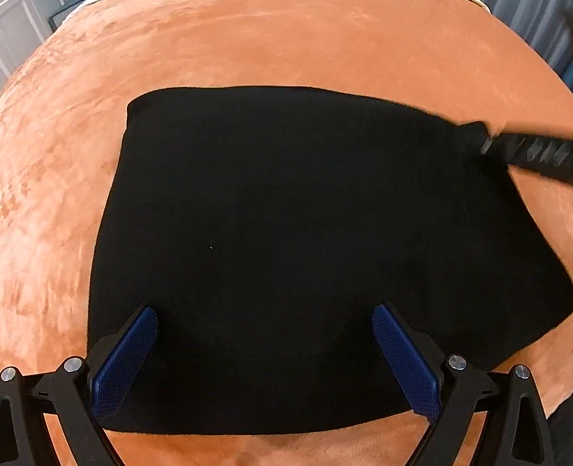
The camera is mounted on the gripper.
**Which has the lower depth value, the point at <75, 399> or the point at <73, 145>?**
point at <75, 399>

**Which has the lower depth value, the point at <360, 432> or the point at <442, 38>?**
point at <360, 432>

**Which has the lower depth value, the point at <62, 243> or the point at <197, 443>?**
point at <197, 443>

